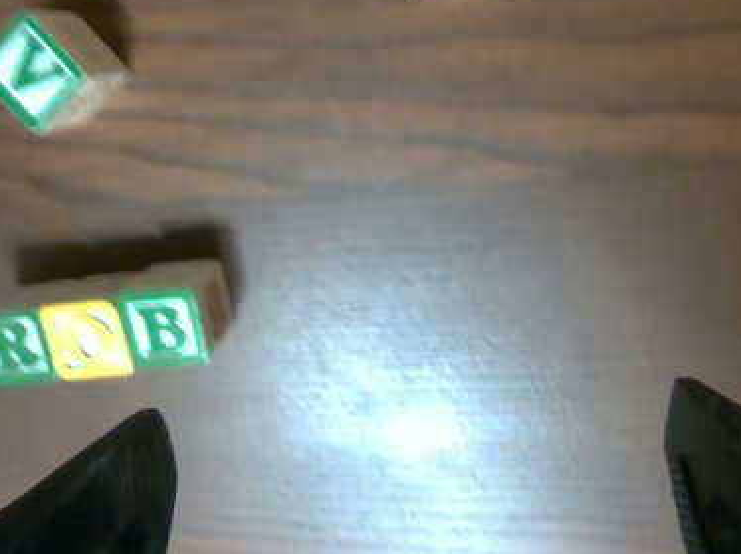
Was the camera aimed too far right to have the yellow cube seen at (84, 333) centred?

yes

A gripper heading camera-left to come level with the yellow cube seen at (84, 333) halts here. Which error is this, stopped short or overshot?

stopped short

